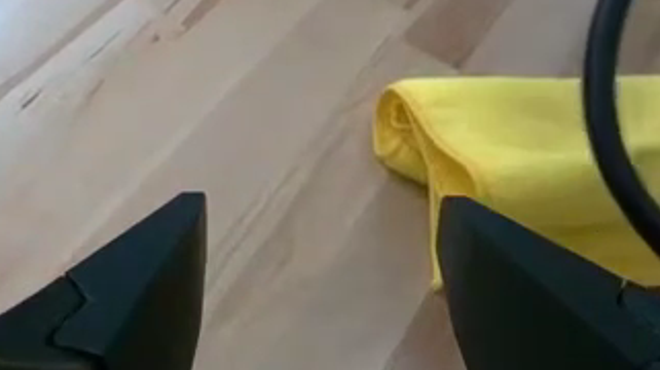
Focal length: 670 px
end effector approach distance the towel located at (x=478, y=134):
173mm.
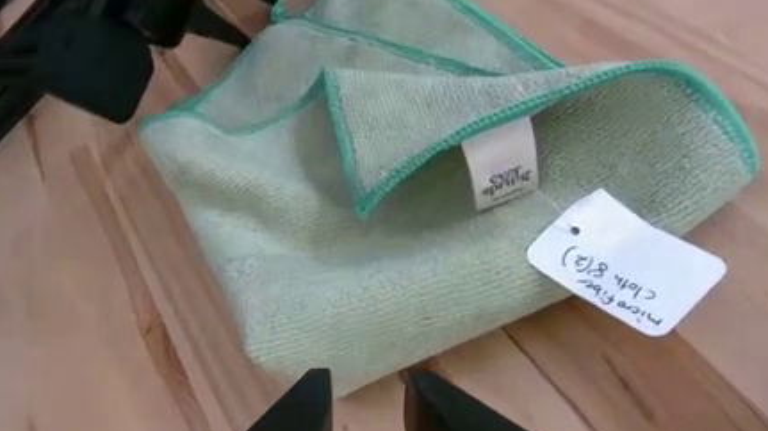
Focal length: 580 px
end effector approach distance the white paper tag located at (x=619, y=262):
78mm.
